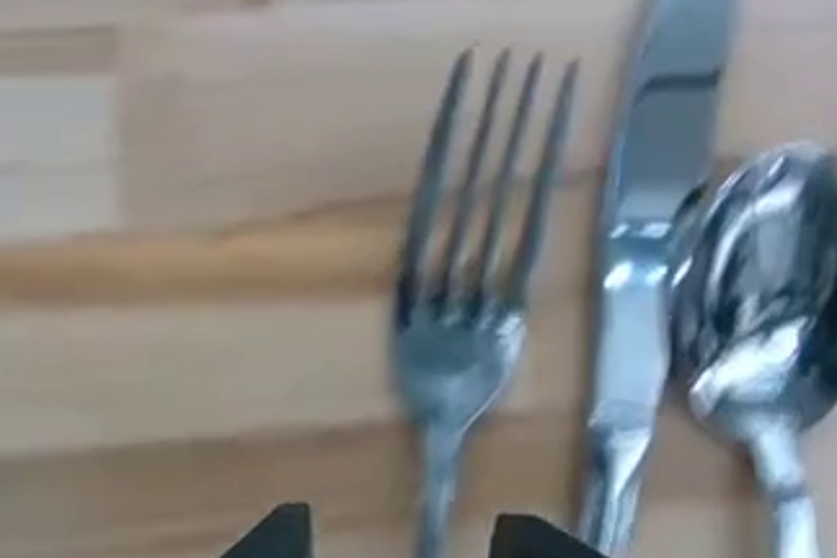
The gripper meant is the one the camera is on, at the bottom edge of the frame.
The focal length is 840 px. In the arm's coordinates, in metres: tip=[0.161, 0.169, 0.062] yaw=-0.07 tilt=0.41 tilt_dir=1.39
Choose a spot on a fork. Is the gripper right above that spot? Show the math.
Fork: pixel (461, 300)
Where the gripper would land: (361, 504)
Error right in the image ≈ 0.021 m
Error up in the image ≈ 0.044 m
Image right, in the arm's axes = (cos(yaw), sin(yaw)) = (cos(-0.07), sin(-0.07)) = (0.998, -0.070)
Image up, in the arm's axes = (-sin(yaw), cos(yaw)) = (0.070, 0.998)
Move = error right · image right + error up · image up = 0.021 · (0.998, -0.070) + 0.044 · (0.070, 0.998) = (0.024, 0.042) m
New position = tip + move = (0.161, 0.169) + (0.024, 0.042) = (0.185, 0.211) m
Distance to move = √(0.024² + 0.042²) = 0.048 m
Lined up (within 0.02 m)? 0.048 ≥ 0.02, so no
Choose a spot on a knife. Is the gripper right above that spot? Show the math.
Knife: pixel (678, 60)
Where the gripper would land: (361, 504)
Error right in the image ≈ 0.067 m
Error up in the image ≈ 0.094 m
Image right, in the arm's axes = (cos(yaw), sin(yaw)) = (cos(-0.07), sin(-0.07)) = (0.998, -0.070)
Image up, in the arm's axes = (-sin(yaw), cos(yaw)) = (0.070, 0.998)
Move = error right · image right + error up · image up = 0.067 · (0.998, -0.070) + 0.094 · (0.070, 0.998) = (0.073, 0.089) m
New position = tip + move = (0.161, 0.169) + (0.073, 0.089) = (0.234, 0.258) m
Distance to move = √(0.073² + 0.089²) = 0.115 m
Lined up (within 0.02 m)? 0.115 ≥ 0.02, so no
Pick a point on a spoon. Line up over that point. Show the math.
Spoon: pixel (771, 321)
Where the gripper would land: (361, 504)
Error right in the image ≈ 0.084 m
Error up in the image ≈ 0.038 m
Image right, in the arm's axes = (cos(yaw), sin(yaw)) = (cos(-0.07), sin(-0.07)) = (0.998, -0.070)
Image up, in the arm's axes = (-sin(yaw), cos(yaw)) = (0.070, 0.998)
Move = error right · image right + error up · image up = 0.084 · (0.998, -0.070) + 0.038 · (0.070, 0.998) = (0.086, 0.032) m
New position = tip + move = (0.161, 0.169) + (0.086, 0.032) = (0.247, 0.201) m
Distance to move = √(0.086² + 0.032²) = 0.092 m
Lined up to begin with (within 0.02 m)? 0.092 ≥ 0.02, so no
